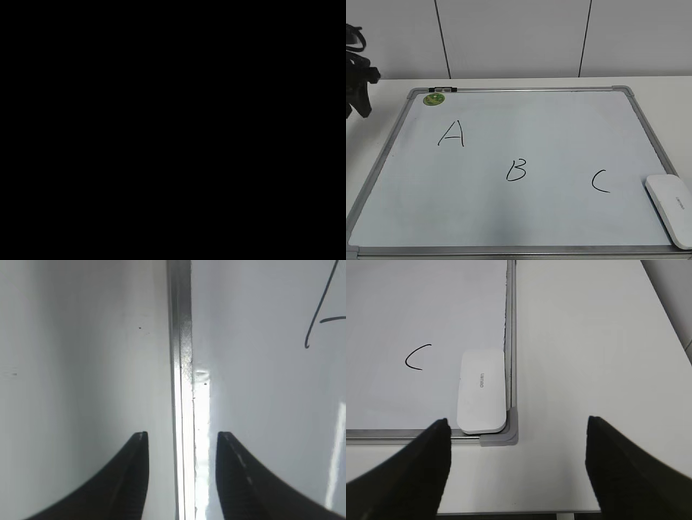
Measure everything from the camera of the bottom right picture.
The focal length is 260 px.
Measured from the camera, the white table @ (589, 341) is 438 millimeters away.
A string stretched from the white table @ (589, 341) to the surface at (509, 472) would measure 249 millimeters.
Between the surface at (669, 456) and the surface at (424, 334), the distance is 393 millimeters.
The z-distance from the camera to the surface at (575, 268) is 573 millimeters.
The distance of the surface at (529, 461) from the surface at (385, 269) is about 504 millimeters.
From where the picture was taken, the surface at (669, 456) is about 319 millimeters away.
